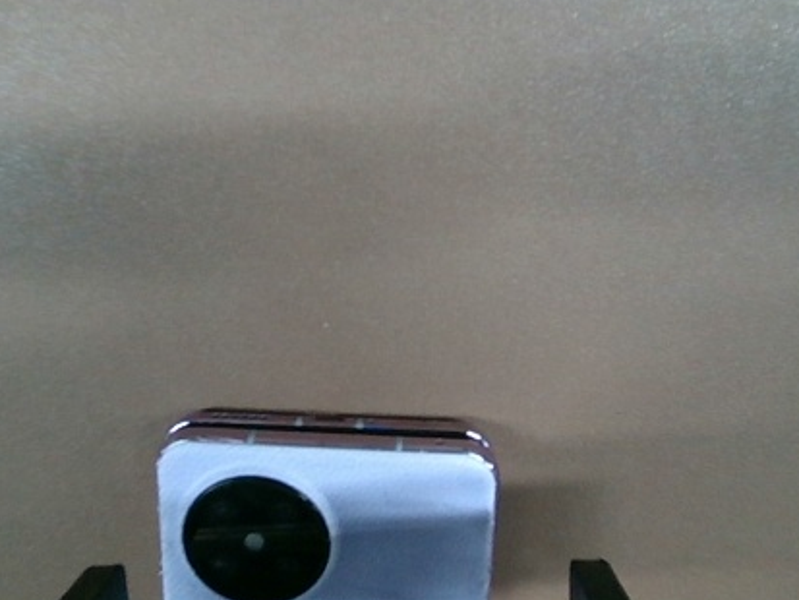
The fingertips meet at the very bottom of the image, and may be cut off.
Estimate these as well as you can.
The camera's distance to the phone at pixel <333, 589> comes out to 15.8 cm.
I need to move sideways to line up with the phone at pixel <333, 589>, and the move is 0.3 cm left.
